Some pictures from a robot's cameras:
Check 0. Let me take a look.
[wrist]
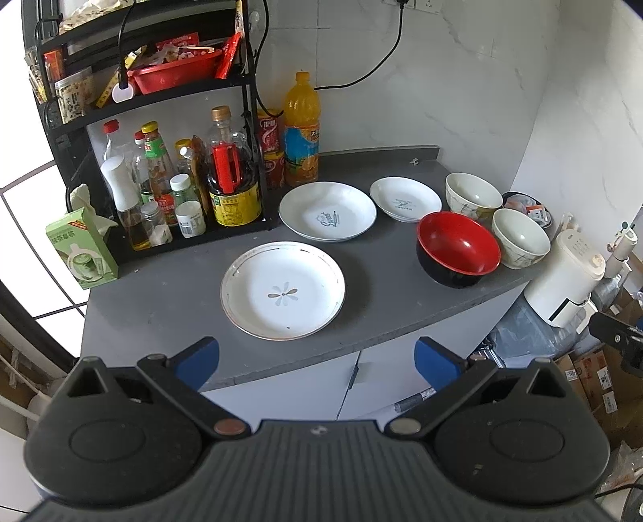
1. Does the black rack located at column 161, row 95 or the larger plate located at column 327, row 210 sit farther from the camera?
larger plate
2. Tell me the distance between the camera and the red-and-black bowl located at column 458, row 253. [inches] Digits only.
21.7
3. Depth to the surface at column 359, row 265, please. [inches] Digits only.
21.7
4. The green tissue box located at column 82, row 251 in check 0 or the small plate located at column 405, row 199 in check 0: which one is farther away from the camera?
small plate
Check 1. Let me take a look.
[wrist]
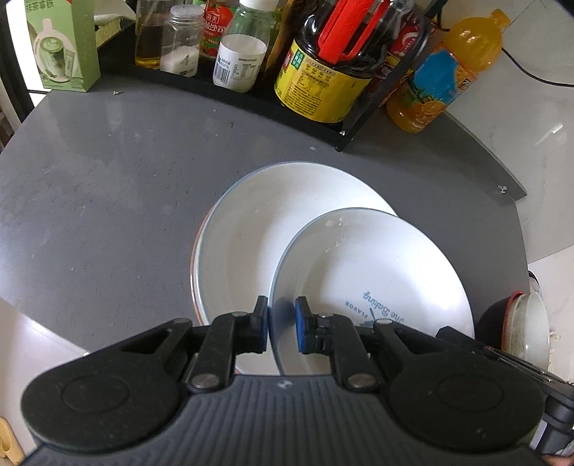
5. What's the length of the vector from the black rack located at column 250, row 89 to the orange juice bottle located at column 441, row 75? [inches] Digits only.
10.8
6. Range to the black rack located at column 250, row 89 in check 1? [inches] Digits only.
11.6
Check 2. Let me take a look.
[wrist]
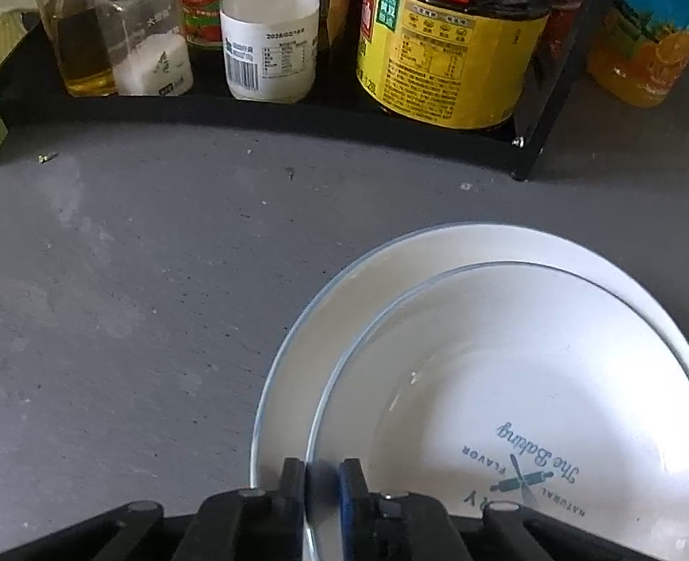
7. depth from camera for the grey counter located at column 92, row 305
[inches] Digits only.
8.8
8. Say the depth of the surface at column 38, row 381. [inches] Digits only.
8.0
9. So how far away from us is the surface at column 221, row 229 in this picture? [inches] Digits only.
9.9
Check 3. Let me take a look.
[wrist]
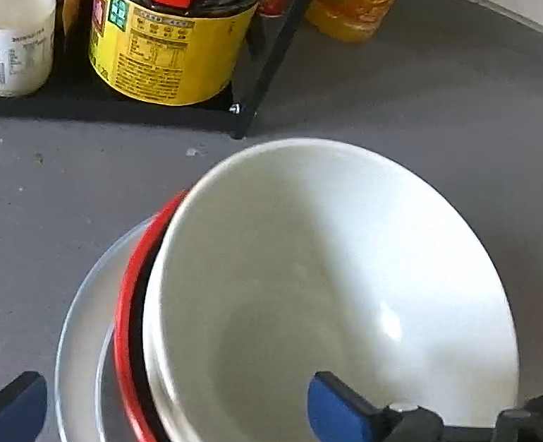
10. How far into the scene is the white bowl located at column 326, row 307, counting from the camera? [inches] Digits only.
9.7
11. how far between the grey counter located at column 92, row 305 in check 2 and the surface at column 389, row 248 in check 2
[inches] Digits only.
5.8
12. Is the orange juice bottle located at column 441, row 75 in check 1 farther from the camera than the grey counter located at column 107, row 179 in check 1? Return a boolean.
True
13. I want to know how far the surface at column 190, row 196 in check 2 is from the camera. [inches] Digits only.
10.2
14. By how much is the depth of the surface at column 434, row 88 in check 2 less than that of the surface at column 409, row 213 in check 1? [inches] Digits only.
3.3
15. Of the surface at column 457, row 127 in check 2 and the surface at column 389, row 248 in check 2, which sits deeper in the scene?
surface at column 457, row 127 in check 2
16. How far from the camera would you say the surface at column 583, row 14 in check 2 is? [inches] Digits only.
7.4
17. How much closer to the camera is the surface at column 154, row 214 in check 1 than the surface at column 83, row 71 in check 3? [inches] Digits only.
4.2
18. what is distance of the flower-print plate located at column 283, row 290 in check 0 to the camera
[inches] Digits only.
19.7
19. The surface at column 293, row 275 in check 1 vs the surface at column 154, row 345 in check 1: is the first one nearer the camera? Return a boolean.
False
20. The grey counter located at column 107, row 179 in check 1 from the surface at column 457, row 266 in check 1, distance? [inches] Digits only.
17.8
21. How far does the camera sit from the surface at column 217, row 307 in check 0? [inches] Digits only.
18.9
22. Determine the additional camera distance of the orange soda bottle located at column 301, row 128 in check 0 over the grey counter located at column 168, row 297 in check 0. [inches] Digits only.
4.4
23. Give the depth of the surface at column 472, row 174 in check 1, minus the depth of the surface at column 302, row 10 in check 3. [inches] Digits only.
7.3
